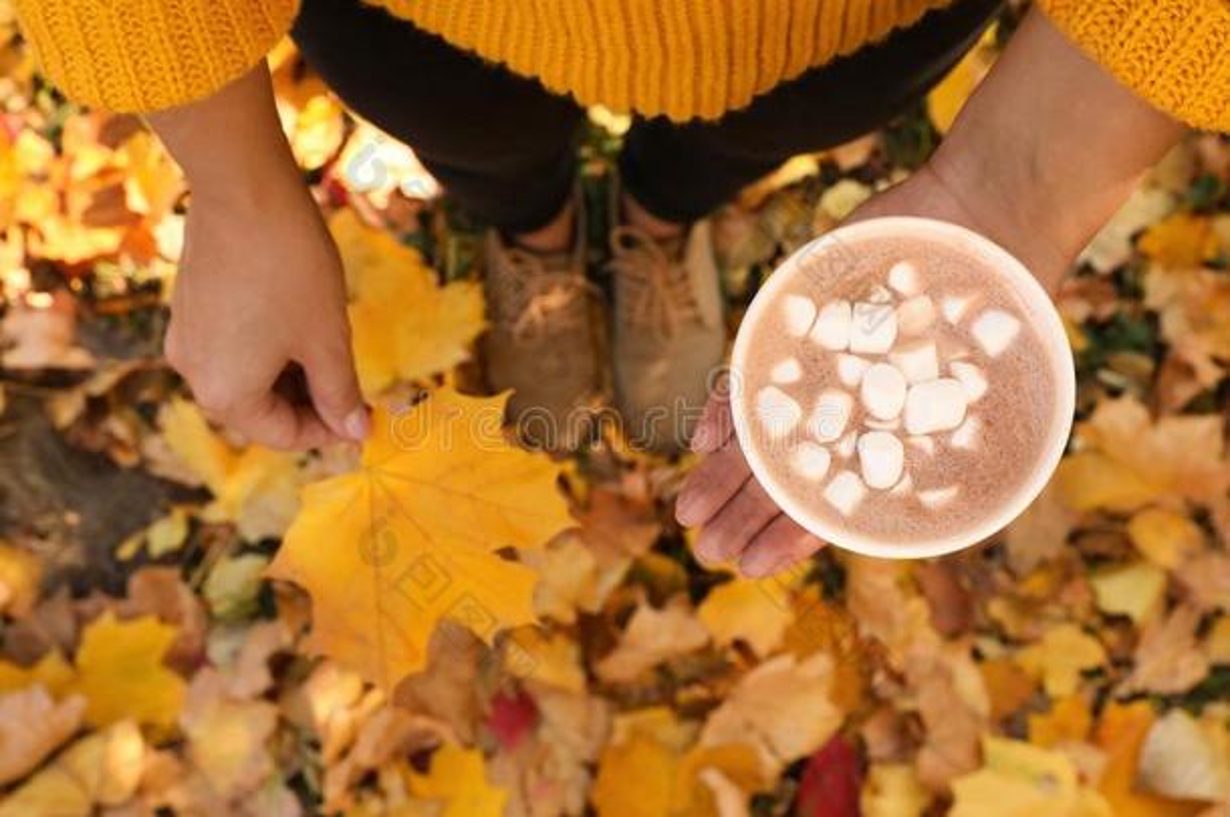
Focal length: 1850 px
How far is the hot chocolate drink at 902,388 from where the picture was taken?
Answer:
19.0 inches
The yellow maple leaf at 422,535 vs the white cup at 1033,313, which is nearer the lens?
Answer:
The white cup
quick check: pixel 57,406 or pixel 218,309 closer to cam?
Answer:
Pixel 218,309
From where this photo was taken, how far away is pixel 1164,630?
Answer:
26.7 inches
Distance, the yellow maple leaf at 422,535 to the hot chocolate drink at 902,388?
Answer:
6.8 inches
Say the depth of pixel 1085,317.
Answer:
28.7 inches
